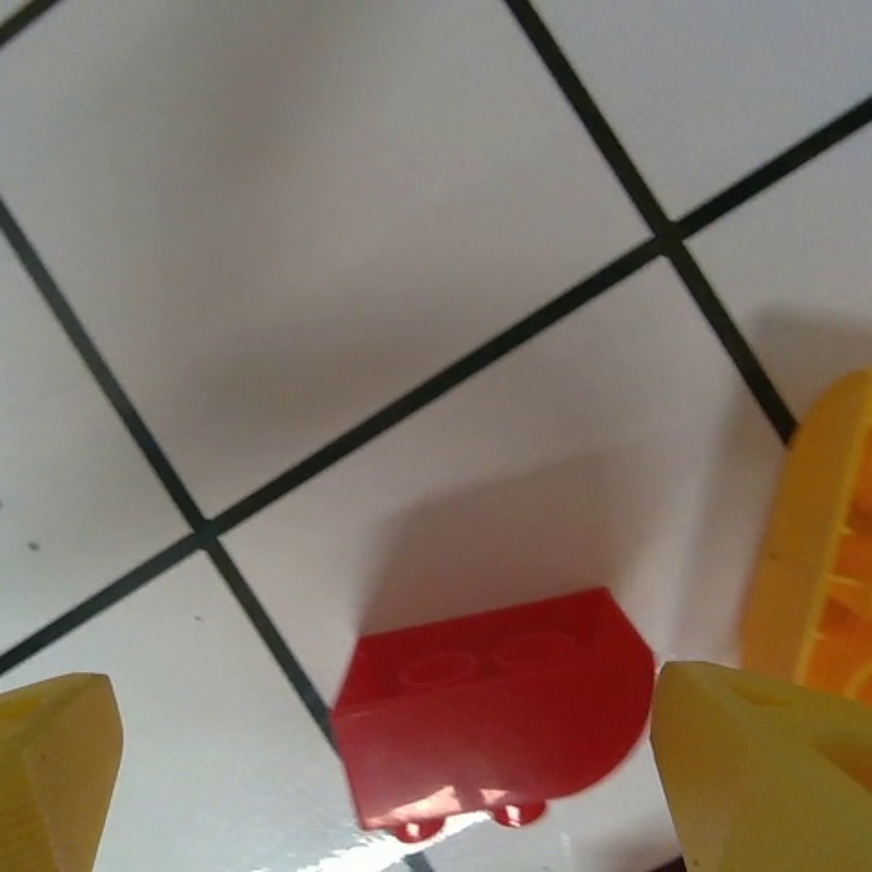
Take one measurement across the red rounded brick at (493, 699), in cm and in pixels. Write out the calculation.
Actual size ≈ 3.5 cm
Endpoints: (476, 614), (520, 825)
Size in pixels = sqrt((520 - 476)^2 + (825 - 614)^2) = 216 px
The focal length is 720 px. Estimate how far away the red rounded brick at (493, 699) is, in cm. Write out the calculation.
Depth = focal length * actual size / size in pixels = 720 * 3.5 / 216 = 11.7 cm
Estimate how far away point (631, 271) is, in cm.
12.5
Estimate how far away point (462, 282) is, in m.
0.128
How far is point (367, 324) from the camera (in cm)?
13.1
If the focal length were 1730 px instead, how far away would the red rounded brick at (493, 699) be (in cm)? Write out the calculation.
Depth = focal length * actual size / size in pixels = 1730 * 3.5 / 216 = 28.0 cm
